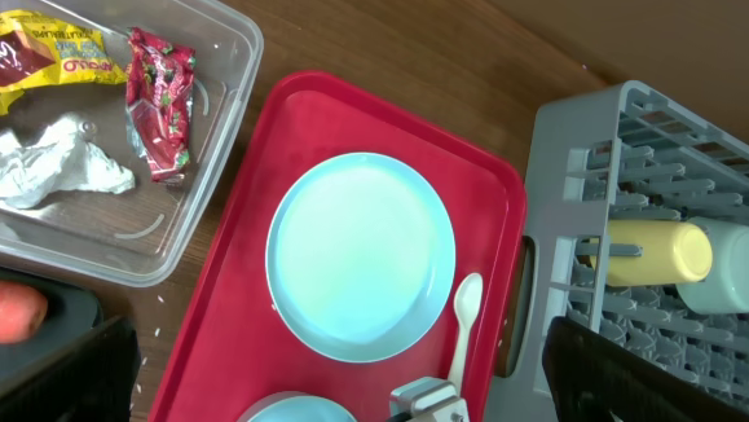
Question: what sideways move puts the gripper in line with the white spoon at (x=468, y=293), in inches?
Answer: 5.0 in to the right.

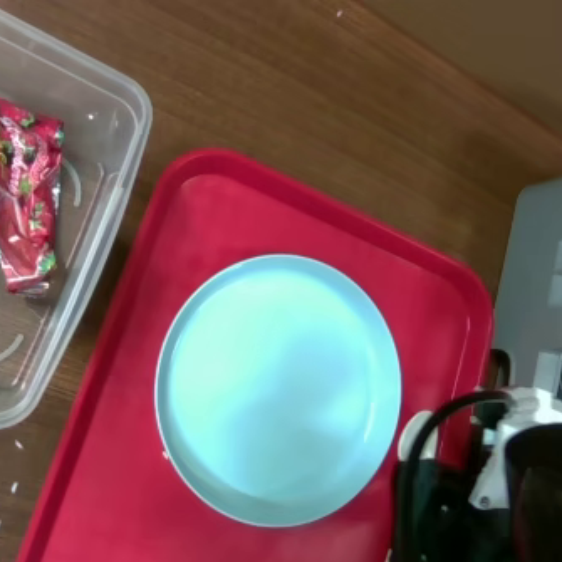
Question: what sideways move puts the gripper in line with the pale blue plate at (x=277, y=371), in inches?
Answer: 0.6 in to the right.

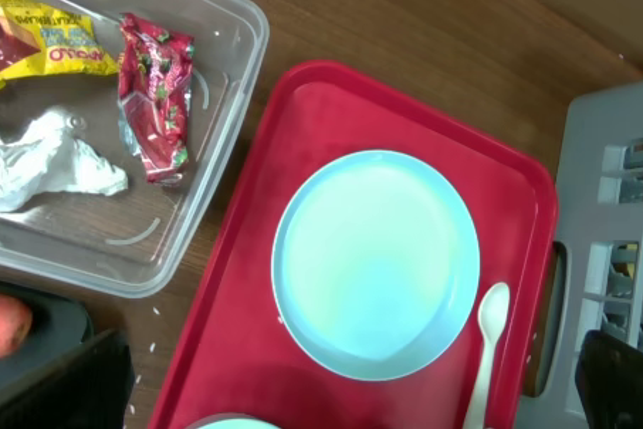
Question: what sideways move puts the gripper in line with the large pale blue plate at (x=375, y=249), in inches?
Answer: 0.6 in to the right.

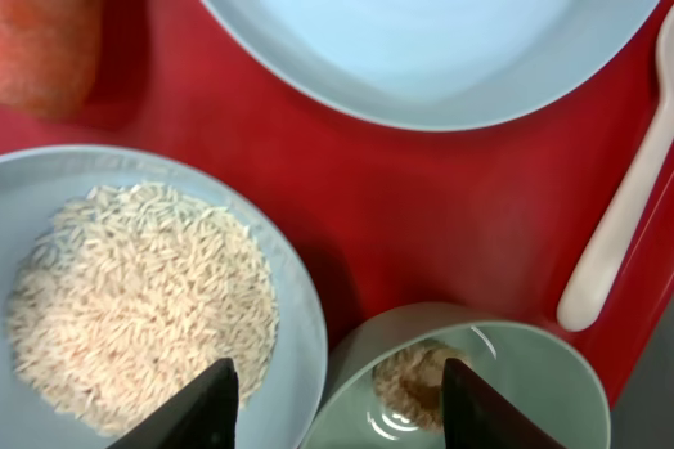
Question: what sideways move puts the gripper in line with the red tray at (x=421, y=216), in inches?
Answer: 1.3 in to the right.

